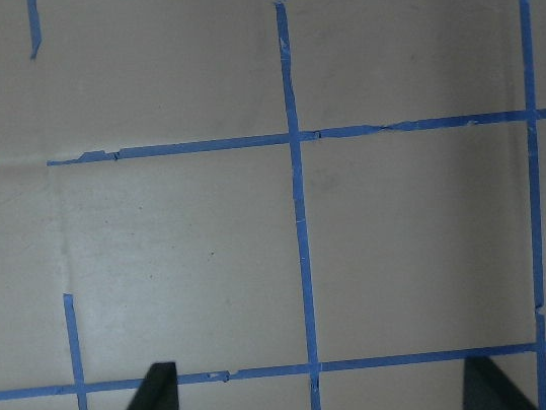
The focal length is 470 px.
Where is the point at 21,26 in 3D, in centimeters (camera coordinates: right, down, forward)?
(-24.7, -17.5, 46.4)

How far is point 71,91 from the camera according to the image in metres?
0.469

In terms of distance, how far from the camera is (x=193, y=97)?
0.466 meters

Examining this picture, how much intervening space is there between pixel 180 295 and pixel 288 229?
0.428 feet

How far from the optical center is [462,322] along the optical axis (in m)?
0.484

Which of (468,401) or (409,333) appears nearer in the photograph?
(468,401)

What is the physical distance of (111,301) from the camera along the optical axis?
19.31 inches

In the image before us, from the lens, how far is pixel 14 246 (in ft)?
1.597

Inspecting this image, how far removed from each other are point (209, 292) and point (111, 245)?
0.362ft

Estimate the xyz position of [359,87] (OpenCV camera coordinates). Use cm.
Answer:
(8.6, -11.6, 46.1)

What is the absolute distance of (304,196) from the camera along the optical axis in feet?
1.556

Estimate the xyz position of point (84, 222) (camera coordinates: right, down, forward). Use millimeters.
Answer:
(-191, 18, 482)

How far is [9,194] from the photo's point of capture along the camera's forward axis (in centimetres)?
48.1

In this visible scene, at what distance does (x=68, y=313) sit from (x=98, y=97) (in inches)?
8.77

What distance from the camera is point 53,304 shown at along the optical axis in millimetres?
492

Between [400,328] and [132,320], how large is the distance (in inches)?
10.99

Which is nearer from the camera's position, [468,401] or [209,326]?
[468,401]

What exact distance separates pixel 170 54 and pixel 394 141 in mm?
239

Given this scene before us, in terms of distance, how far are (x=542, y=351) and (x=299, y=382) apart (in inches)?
10.15

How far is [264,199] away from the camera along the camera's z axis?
0.475m

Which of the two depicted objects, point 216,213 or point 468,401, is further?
point 216,213
